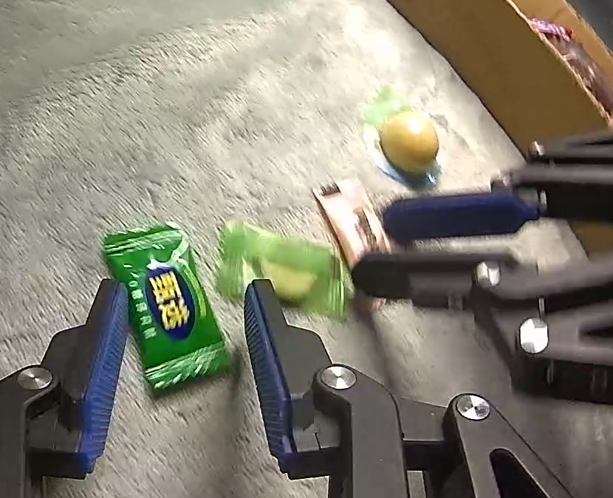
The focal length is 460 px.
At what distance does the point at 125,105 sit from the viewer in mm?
147

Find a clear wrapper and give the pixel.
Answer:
[425,178]

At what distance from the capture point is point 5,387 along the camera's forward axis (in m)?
0.067

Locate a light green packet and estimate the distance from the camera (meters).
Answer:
(281,268), 0.147 meters

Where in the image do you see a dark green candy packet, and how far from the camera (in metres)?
(170, 309), 0.122 metres

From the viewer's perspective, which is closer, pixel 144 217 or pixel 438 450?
pixel 438 450

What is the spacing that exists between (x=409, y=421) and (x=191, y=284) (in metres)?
0.074

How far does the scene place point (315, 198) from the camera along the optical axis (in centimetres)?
17.0

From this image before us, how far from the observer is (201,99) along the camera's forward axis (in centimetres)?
16.4

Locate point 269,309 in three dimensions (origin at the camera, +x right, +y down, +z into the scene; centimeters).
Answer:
(-0.9, 1.5, 11.0)

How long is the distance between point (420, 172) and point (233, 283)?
10.4 centimetres

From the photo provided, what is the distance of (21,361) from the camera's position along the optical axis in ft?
0.334

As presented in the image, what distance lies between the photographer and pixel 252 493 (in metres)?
0.118

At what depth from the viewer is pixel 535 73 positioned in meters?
0.223

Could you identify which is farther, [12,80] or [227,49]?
[227,49]

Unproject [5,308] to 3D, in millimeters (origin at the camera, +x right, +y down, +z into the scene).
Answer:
(-81, 20, 105)

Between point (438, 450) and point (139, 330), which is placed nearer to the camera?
point (438, 450)

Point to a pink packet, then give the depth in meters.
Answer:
(347, 218), 0.173 meters

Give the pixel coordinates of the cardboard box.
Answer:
(484, 32)

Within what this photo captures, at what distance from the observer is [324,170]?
0.178 metres

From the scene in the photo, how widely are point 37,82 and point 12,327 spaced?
9.0cm
